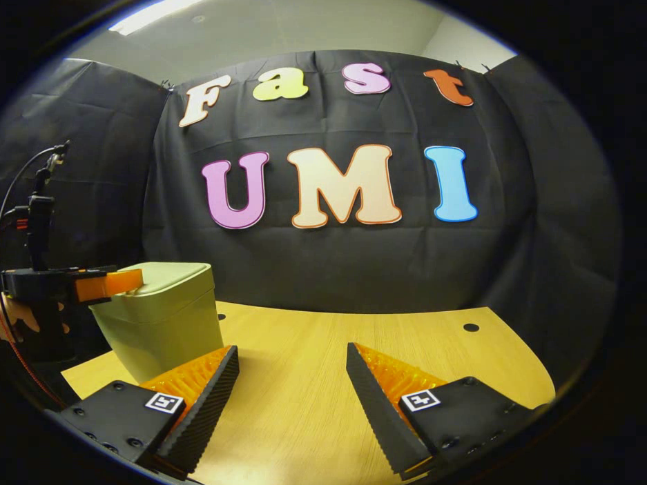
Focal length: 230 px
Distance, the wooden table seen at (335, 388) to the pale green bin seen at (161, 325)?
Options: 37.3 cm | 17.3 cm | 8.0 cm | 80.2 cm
37.3 cm
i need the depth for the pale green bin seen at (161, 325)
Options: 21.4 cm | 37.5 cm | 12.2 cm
21.4 cm
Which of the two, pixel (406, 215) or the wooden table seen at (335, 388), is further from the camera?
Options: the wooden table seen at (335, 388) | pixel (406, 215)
pixel (406, 215)
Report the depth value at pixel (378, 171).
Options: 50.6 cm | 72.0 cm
72.0 cm
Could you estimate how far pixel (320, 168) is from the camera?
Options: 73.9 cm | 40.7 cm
73.9 cm
